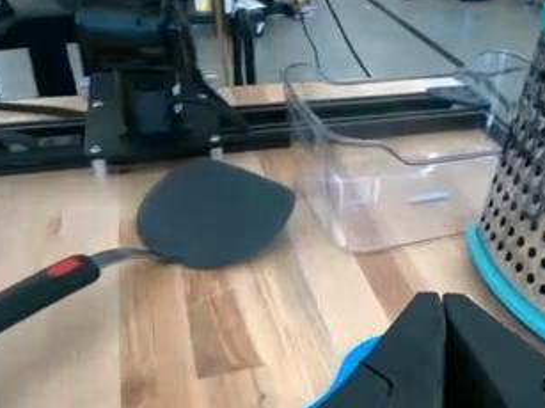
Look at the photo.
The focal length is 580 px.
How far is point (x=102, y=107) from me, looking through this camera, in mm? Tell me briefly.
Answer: The camera is separated from point (x=102, y=107) by 642 mm.
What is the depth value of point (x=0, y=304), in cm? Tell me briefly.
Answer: Point (x=0, y=304) is at a depth of 37.1 cm.
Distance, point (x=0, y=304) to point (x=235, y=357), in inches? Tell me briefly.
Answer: The segment joining point (x=0, y=304) and point (x=235, y=357) has a length of 5.4 in.
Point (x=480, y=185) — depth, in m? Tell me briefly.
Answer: From the lens, point (x=480, y=185) is about 0.483 m away.
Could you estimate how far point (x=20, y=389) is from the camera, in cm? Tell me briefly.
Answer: The distance from the camera to point (x=20, y=389) is 36.6 cm.
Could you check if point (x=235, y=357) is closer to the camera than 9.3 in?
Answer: No.
